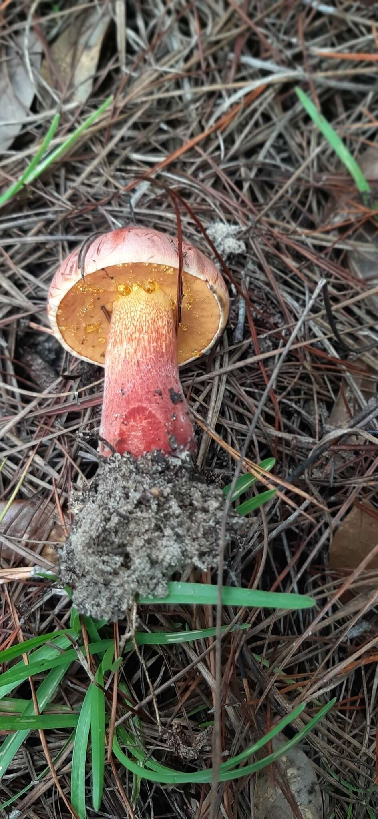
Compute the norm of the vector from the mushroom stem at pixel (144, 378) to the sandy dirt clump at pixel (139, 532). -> About 6.5 cm
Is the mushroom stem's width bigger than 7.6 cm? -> Nope
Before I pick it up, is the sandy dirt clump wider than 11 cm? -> Nope
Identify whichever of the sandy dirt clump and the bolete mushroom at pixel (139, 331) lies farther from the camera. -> The bolete mushroom
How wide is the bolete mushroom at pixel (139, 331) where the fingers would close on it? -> About 7.1 cm
